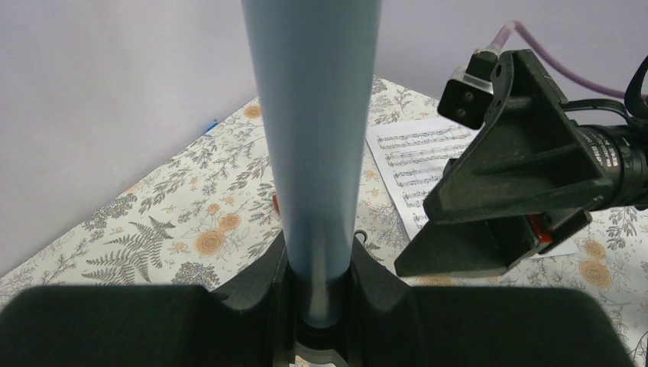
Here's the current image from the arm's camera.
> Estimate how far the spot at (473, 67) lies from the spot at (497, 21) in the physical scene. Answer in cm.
Approximately 42.8 cm
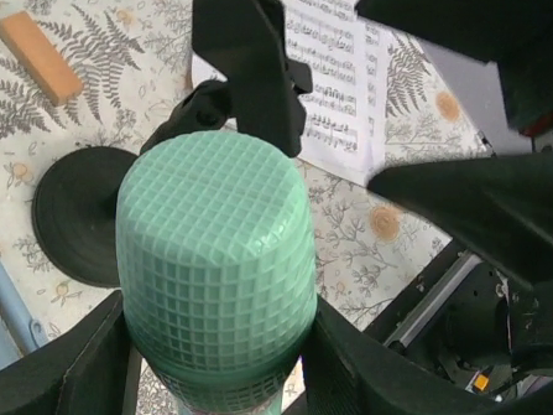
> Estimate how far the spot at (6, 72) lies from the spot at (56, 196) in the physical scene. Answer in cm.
Approximately 11.0 cm
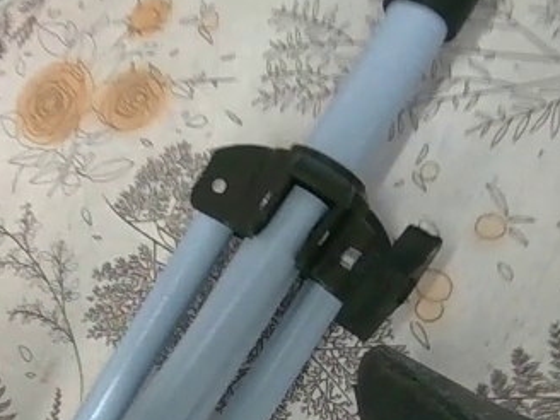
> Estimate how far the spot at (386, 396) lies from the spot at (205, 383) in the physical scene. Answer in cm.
Approximately 8.0 cm
